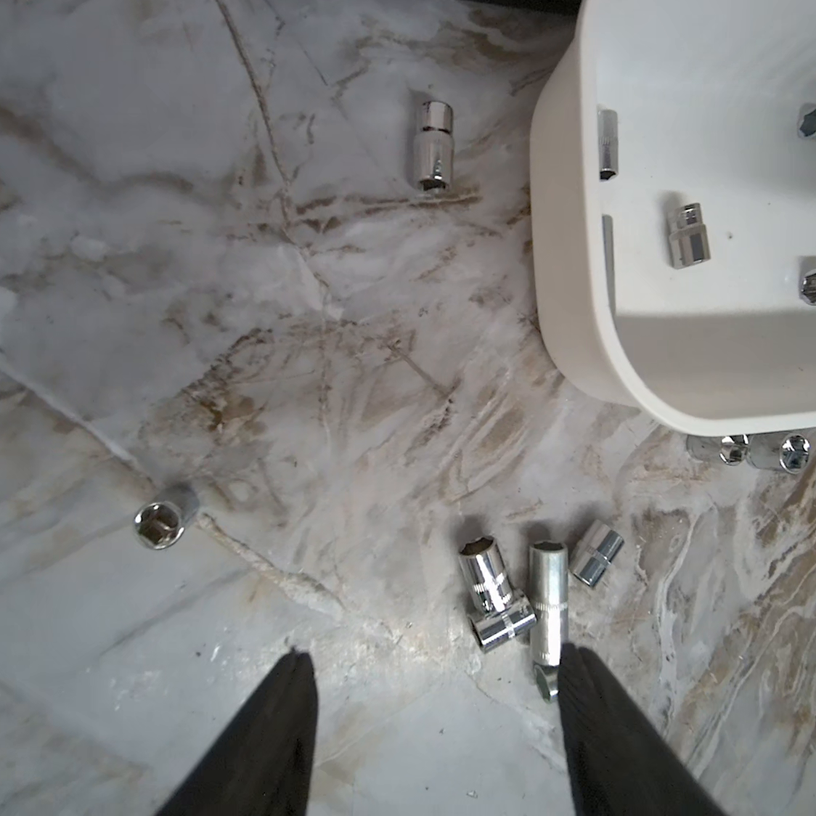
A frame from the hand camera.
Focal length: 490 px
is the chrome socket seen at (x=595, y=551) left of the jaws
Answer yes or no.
No.
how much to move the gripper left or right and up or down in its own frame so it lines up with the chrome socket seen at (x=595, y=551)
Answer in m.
Right 0.069 meters, down 0.067 meters.
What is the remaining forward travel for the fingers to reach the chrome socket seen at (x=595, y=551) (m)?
0.103 meters.
